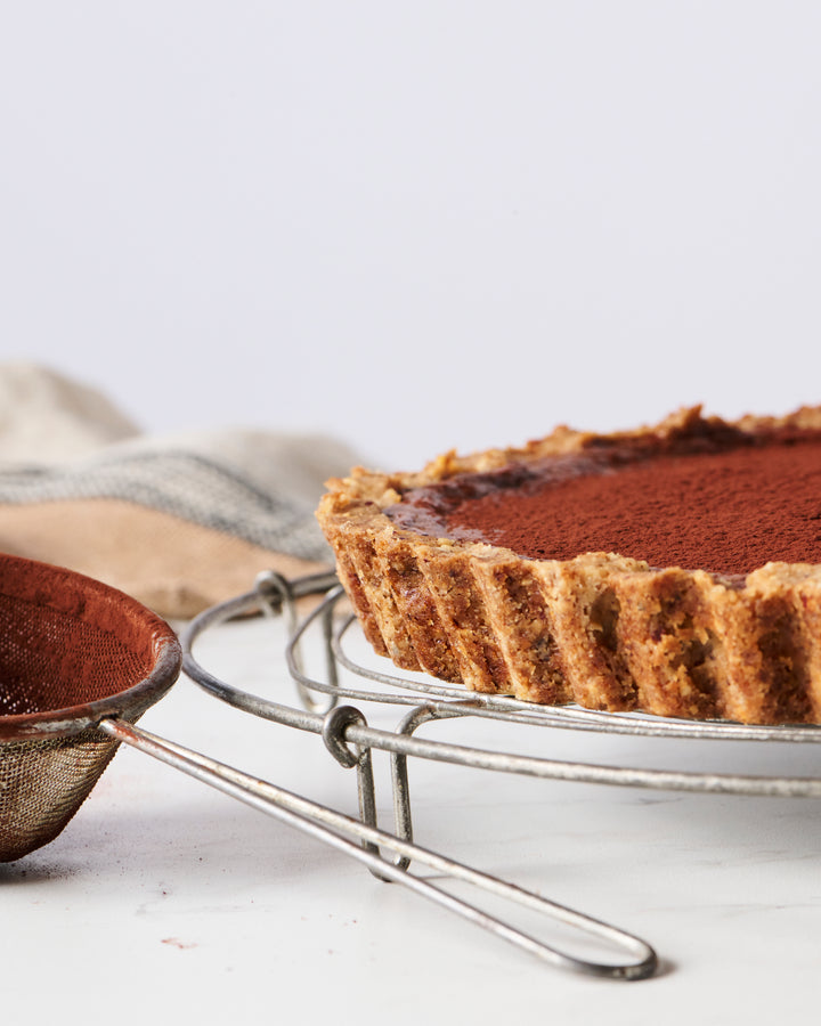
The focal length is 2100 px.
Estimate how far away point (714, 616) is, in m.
0.40
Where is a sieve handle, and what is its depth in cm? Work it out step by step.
Location: (359, 833)
Edge pixels: (99, 724), (651, 970)
Span in the image = √((651 - 99)² + (970 - 724)²) = 604 px
Physical span ≈ 10.6 cm
Distance from the camera = focal length × physical span / span in the image = 2100 × 10.6 / 604 = 36.9 cm
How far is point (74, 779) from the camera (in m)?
0.41
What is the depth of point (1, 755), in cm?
39.1
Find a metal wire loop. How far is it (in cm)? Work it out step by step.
Location: (339, 737)
Edge pixels: (341, 706), (347, 768)
Span in the image = √((347 - 341)² + (768 - 706)²) = 62 px
Physical span ≈ 1.2 cm
Distance from the camera = focal length × physical span / span in the image = 2100 × 1.2 / 62 = 40.6 cm
